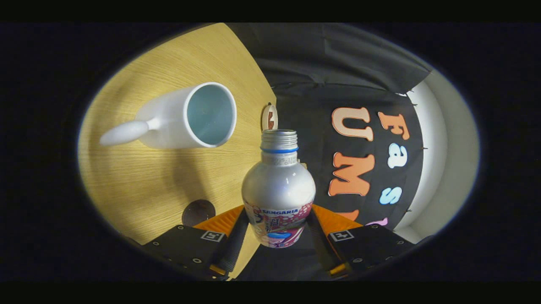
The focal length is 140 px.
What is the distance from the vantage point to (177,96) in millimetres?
83

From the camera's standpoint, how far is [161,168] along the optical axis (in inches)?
5.50

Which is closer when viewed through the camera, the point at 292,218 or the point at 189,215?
the point at 292,218

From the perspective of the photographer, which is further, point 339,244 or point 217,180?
point 217,180

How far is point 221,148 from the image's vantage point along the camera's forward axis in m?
0.322

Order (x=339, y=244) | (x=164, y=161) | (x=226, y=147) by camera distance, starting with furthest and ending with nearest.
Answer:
(x=226, y=147)
(x=164, y=161)
(x=339, y=244)

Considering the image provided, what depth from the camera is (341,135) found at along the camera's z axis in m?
0.847

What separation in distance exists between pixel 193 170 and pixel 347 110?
99.3 cm

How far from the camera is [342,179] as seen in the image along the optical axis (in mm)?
831

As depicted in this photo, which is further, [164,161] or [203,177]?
[203,177]

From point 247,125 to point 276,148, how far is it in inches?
15.98

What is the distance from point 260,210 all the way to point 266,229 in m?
0.031

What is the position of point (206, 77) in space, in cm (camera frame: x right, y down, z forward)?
(-14.0, -17.9, 20.8)

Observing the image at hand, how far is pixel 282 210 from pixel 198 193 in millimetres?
206

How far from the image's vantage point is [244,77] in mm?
387

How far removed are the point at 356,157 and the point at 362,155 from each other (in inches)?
2.19

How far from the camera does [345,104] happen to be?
84.3cm

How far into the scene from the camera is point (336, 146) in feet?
2.816

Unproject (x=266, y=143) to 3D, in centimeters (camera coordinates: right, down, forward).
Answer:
(-0.6, -1.0, 10.4)

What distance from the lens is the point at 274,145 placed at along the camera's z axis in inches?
3.98

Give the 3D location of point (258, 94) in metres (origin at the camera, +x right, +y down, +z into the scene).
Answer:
(-0.072, -0.316, 0.573)

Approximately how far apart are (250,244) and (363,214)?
810 mm

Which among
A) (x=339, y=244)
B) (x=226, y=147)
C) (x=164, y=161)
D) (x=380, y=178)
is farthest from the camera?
(x=380, y=178)
